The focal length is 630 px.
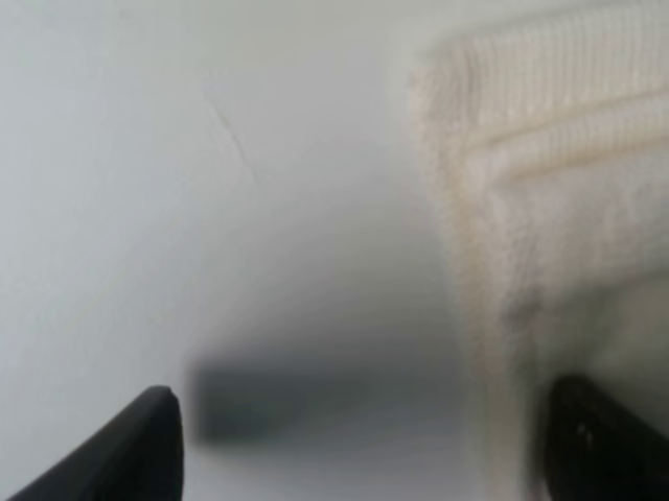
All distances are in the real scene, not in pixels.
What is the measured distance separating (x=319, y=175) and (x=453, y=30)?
1.16 inches

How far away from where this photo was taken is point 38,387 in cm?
11.7

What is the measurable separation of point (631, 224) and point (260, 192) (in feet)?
0.193

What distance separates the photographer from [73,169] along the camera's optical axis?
0.339 feet

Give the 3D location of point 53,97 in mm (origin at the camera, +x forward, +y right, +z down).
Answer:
(100, -43, -23)

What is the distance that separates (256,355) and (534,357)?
4.7cm

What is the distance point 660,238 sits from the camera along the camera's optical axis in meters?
0.101

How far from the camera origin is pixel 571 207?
3.93 inches

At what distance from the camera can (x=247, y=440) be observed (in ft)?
0.391

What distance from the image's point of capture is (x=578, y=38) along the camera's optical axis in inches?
3.70

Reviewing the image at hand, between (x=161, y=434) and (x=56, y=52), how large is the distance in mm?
60

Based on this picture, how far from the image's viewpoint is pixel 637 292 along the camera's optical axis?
10.4 centimetres

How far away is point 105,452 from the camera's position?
0.274 feet

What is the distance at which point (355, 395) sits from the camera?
11.5cm

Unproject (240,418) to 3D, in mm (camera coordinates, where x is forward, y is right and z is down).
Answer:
(118, -17, 31)

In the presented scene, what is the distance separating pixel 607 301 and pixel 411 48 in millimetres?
51

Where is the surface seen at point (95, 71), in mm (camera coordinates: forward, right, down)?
(98, -36, -27)

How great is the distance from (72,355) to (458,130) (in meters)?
0.078
